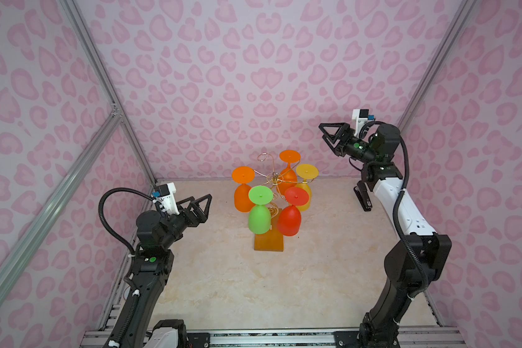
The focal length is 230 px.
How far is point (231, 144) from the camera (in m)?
1.104
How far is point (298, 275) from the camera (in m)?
0.902
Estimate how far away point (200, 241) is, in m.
0.996
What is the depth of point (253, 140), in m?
1.089
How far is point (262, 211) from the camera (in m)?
0.764
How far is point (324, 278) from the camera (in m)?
0.892
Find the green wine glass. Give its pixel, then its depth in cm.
(259, 214), 76.1 cm
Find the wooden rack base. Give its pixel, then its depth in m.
(271, 240), 0.986 m
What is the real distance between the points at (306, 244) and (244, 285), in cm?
30.6
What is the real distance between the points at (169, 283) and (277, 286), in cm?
41.0
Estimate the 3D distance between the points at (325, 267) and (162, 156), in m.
0.906
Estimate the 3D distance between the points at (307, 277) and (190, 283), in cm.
44.9
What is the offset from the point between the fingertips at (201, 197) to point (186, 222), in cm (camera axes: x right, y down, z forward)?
-2.7, 7.2, -7.0
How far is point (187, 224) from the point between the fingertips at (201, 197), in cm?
10.5
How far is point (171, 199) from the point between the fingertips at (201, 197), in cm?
11.0
